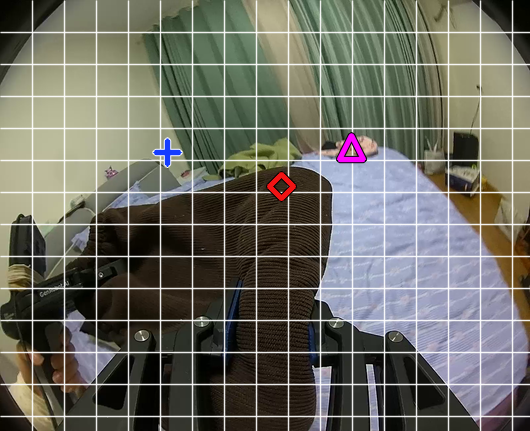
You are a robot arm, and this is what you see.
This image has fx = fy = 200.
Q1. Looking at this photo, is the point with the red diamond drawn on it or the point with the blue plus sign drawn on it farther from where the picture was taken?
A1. the point with the blue plus sign drawn on it

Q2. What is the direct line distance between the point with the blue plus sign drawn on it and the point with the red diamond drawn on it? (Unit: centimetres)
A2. ~258cm

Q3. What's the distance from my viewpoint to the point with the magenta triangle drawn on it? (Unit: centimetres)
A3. ~126cm

